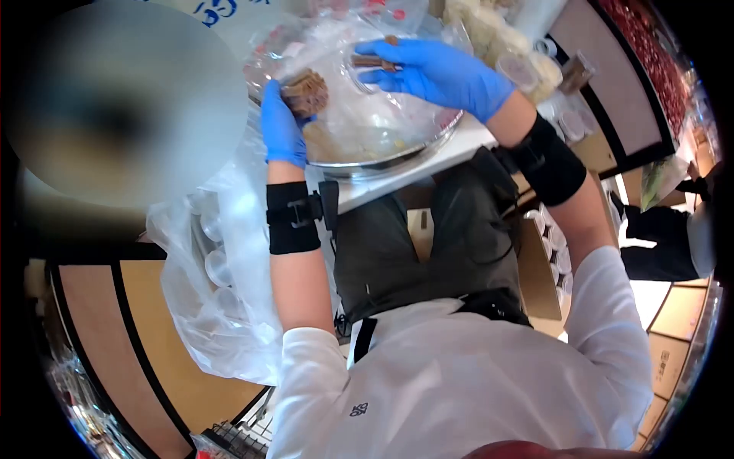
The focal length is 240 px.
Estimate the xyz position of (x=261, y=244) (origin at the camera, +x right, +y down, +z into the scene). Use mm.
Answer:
(-173, 27, 342)

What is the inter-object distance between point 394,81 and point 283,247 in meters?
0.259

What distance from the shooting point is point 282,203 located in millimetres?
305

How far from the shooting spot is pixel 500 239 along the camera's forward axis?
45.3cm

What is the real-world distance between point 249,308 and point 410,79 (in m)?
0.378

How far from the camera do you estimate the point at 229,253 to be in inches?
12.24

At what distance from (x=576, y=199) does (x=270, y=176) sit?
39.1 centimetres

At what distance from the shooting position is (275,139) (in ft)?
0.918

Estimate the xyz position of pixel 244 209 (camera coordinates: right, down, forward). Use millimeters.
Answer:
(-199, -29, 328)

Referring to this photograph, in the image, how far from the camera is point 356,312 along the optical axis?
1.626ft

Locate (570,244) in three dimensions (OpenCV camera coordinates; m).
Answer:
(0.272, 0.023, 0.234)

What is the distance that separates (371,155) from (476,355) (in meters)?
0.358

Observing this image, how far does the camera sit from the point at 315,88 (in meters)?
0.280

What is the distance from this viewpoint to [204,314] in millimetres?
282

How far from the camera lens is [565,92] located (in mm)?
377

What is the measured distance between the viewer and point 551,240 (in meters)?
0.495

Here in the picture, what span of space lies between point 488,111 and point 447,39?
200mm
